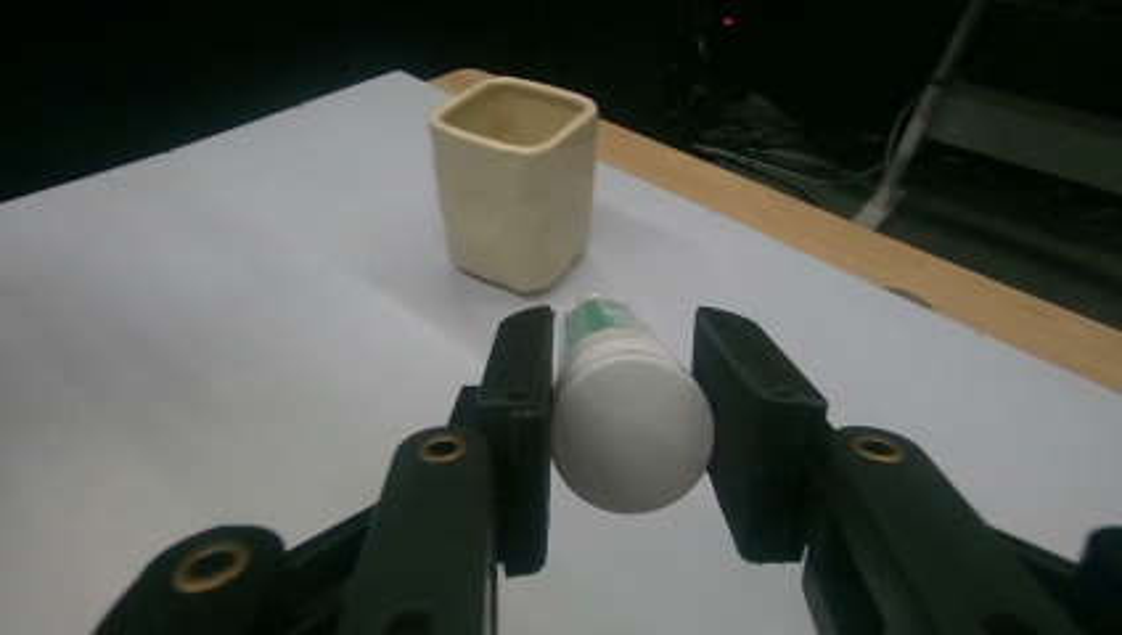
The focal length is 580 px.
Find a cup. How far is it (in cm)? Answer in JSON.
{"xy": [525, 212], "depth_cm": 32.9}
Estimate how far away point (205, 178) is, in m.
0.47
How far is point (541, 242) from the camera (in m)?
0.35
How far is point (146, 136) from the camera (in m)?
0.87
